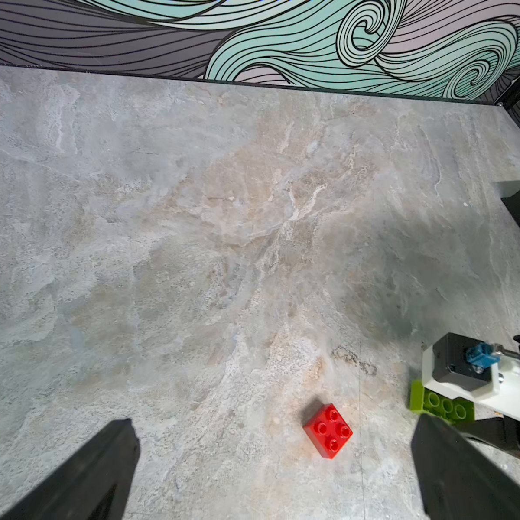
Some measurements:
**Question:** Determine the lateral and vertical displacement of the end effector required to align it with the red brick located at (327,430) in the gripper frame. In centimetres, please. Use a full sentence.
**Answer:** The in-plane displacement from the gripper axis to the red brick located at (327,430) amounts to 5.0 cm right and 16.1 cm down.

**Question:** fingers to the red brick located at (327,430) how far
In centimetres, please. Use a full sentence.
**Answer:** Distance from the claw tips to the red brick located at (327,430) is estimated at 20.3 cm.

